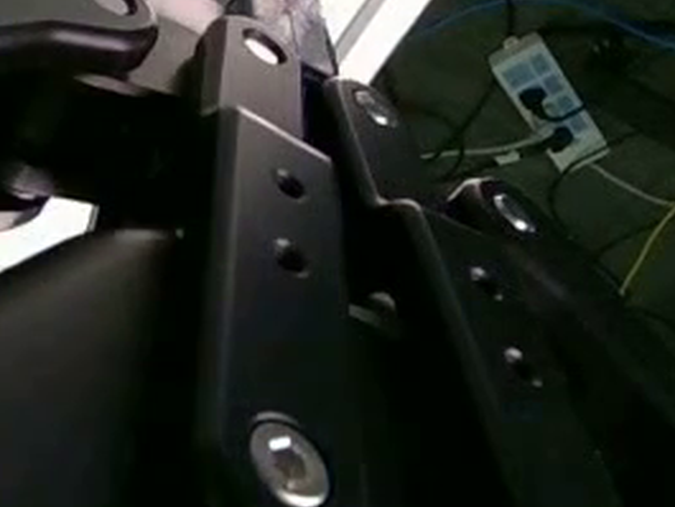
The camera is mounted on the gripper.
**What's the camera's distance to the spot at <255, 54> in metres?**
0.127 metres

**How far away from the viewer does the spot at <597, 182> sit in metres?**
1.533 metres

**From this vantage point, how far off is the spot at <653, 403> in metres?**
0.116 metres

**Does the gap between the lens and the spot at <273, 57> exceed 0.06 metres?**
yes

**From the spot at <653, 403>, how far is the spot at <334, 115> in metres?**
0.050 metres

